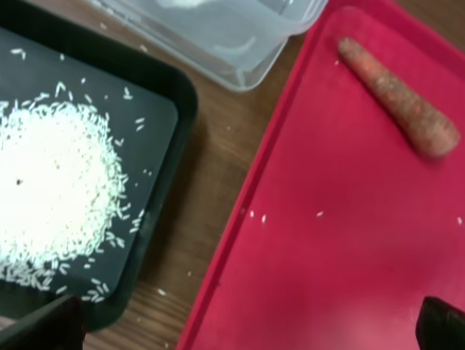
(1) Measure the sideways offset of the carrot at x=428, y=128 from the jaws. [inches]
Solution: right by 6.4
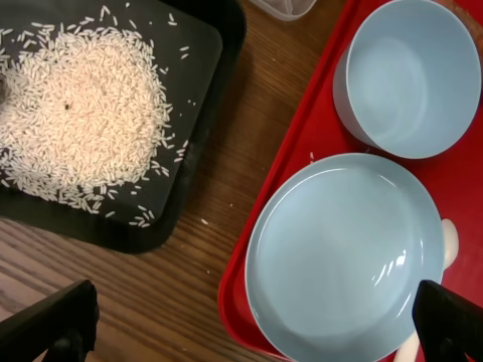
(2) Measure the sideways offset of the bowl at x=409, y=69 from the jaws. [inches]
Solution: right by 5.3
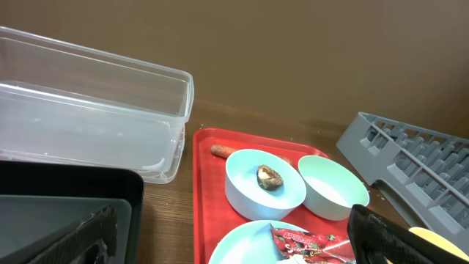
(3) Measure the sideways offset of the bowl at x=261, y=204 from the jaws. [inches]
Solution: right by 1.3
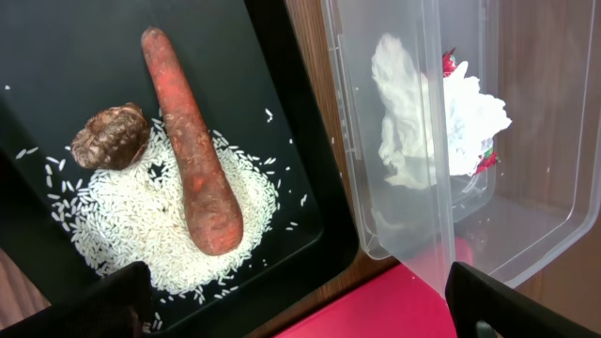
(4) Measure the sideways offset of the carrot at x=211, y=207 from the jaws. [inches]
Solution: left by 2.2
